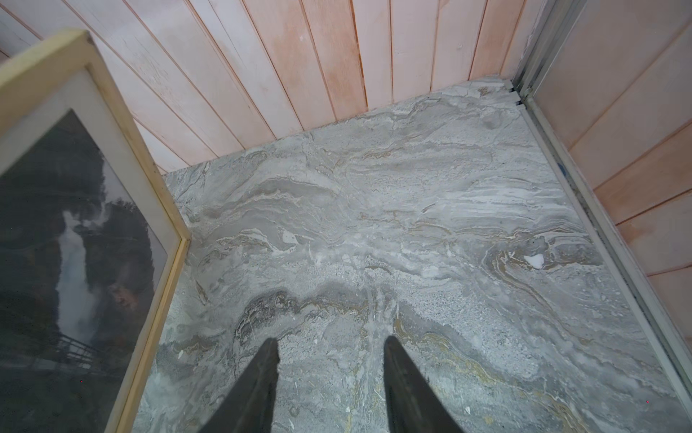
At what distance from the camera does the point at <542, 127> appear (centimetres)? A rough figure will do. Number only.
42
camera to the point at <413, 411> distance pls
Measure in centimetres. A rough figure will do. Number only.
6
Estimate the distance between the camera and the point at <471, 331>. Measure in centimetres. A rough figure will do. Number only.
31
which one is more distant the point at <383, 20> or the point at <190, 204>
point at <190, 204>
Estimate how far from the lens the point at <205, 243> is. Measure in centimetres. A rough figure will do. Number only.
47
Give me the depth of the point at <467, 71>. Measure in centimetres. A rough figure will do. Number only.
43
